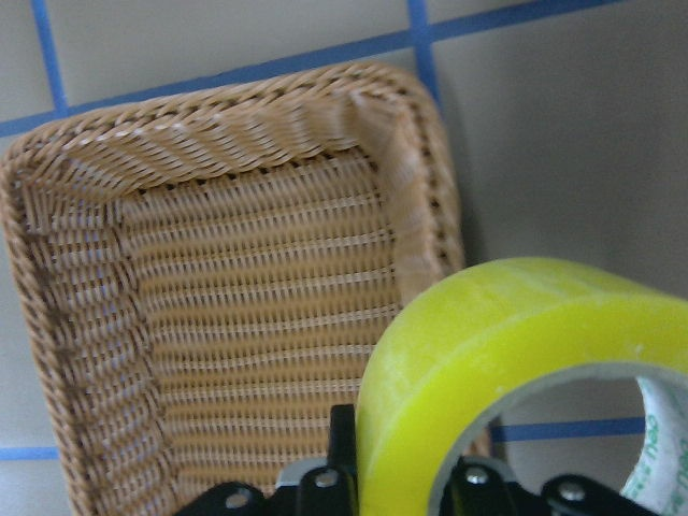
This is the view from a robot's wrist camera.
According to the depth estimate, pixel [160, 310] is 12.9 inches from the camera.
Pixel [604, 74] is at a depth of 10.3 inches.
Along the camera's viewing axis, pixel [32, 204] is 11.1 inches out.
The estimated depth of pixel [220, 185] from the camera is 12.0 inches.
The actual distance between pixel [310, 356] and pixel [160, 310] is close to 4.1 inches.
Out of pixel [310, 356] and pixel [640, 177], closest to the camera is pixel [640, 177].
